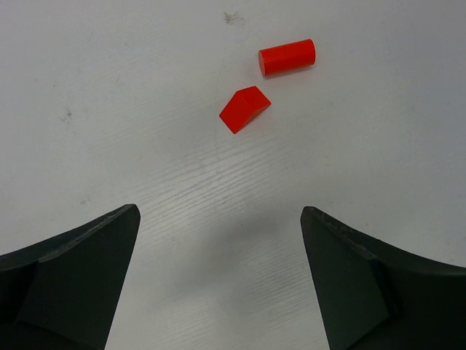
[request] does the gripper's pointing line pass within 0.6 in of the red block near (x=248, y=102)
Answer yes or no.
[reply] no
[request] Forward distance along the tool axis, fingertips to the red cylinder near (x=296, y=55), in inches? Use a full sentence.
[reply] The forward offset of the red cylinder near (x=296, y=55) from the gripper's fingertips along the tool axis is 6.9 in.
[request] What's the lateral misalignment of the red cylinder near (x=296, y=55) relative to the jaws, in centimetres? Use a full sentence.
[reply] The lateral shift required before the jaws line up with the red cylinder near (x=296, y=55) is 6.7 cm right.
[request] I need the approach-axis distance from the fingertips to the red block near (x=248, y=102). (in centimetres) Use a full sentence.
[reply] Depth-wise, along the approach, the red block near (x=248, y=102) lies in front of the fingers by 13.6 cm.
